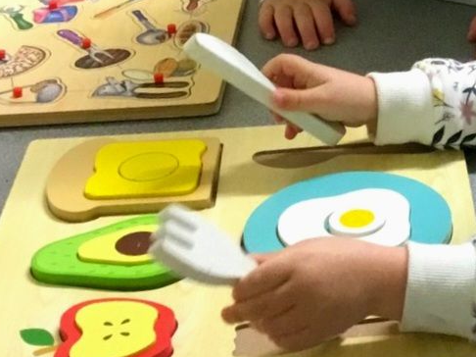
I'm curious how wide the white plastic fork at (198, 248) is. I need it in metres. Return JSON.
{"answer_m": 0.041}
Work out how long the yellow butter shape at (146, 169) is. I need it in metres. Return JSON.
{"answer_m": 0.100}
